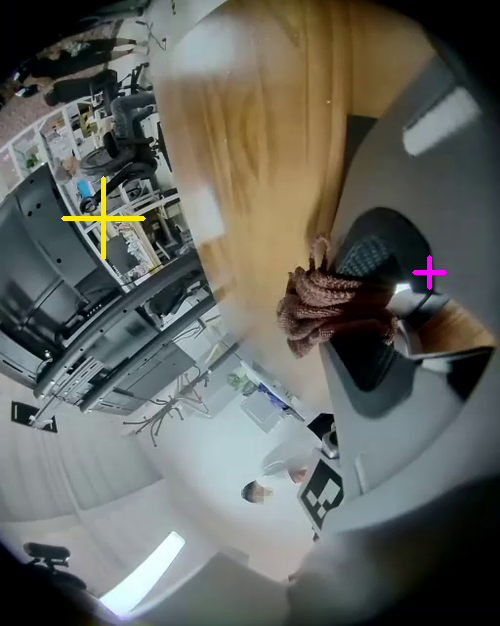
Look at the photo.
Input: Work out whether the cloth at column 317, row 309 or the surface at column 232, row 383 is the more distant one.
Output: surface at column 232, row 383
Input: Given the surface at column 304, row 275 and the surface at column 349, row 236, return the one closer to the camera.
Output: surface at column 349, row 236
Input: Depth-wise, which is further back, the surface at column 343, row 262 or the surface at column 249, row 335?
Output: surface at column 249, row 335
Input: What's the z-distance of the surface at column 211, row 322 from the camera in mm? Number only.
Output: 2100
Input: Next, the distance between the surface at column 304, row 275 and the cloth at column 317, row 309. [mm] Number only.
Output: 24
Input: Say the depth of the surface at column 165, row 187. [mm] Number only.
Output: 1649
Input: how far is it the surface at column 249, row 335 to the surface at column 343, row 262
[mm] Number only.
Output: 494
